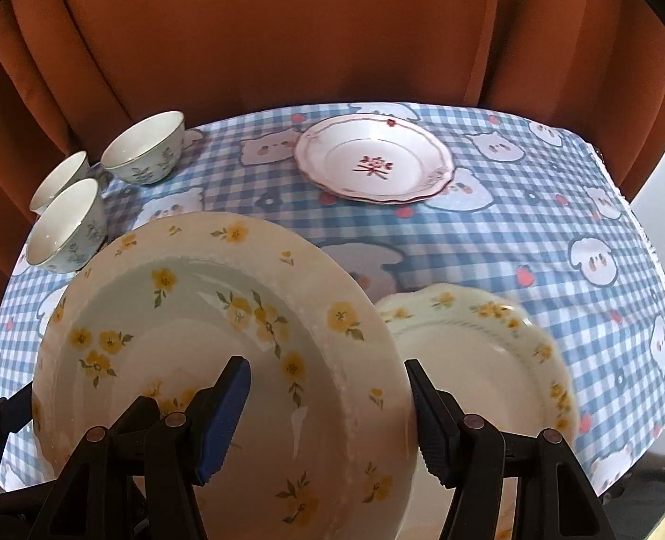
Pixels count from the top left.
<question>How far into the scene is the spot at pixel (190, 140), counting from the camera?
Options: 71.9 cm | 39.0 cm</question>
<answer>39.0 cm</answer>
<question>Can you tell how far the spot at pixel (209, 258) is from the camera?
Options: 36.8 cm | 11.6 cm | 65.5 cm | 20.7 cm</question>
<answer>11.6 cm</answer>
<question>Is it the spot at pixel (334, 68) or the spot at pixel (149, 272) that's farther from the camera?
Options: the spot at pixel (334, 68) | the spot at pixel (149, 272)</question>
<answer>the spot at pixel (334, 68)</answer>
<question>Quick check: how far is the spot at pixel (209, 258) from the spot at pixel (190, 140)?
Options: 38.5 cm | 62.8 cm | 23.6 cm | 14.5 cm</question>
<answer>38.5 cm</answer>
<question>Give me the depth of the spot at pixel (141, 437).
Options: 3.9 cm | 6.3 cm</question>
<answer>6.3 cm</answer>
